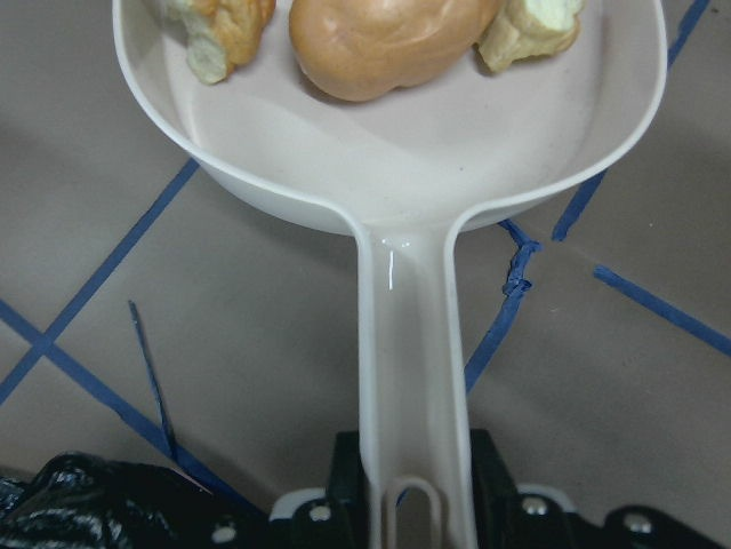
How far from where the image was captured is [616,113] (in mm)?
210

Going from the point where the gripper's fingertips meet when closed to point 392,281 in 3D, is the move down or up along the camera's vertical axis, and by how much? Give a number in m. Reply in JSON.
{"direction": "up", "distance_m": 0.056}

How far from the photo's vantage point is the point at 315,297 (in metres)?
0.340

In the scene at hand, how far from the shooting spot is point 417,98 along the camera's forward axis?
0.233 metres

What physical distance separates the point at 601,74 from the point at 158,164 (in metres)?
0.289

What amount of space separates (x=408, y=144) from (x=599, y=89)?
0.084 m

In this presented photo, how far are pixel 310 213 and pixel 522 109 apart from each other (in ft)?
0.386

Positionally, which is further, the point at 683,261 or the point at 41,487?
the point at 683,261

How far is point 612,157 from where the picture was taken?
18.2 cm

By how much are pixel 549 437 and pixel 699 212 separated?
0.177 meters

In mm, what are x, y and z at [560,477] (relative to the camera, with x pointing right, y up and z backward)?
(109, -114, -300)

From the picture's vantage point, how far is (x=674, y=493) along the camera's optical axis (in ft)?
0.966

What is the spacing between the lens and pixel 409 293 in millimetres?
162

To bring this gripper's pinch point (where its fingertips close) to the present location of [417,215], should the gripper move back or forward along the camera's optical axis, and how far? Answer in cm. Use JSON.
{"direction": "forward", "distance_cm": 5.7}

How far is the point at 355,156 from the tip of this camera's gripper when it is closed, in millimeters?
128

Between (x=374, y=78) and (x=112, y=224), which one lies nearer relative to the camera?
(x=374, y=78)

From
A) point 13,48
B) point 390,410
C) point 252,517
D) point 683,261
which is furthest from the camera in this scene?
point 13,48

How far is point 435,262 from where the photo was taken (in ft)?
0.526

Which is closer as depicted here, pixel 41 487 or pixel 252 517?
pixel 41 487

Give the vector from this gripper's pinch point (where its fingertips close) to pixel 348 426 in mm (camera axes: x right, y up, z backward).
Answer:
(-24, -31, -155)

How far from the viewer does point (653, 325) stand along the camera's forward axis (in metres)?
0.323

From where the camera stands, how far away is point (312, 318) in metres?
0.336

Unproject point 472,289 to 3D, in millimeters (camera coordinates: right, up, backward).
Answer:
(66, -8, -336)

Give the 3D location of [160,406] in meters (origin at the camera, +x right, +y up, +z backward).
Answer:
(-0.128, -0.080, -0.325)

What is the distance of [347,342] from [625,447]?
172mm

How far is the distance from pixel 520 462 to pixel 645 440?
73mm

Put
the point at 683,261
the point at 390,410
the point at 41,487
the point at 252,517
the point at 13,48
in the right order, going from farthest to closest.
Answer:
1. the point at 13,48
2. the point at 683,261
3. the point at 252,517
4. the point at 41,487
5. the point at 390,410
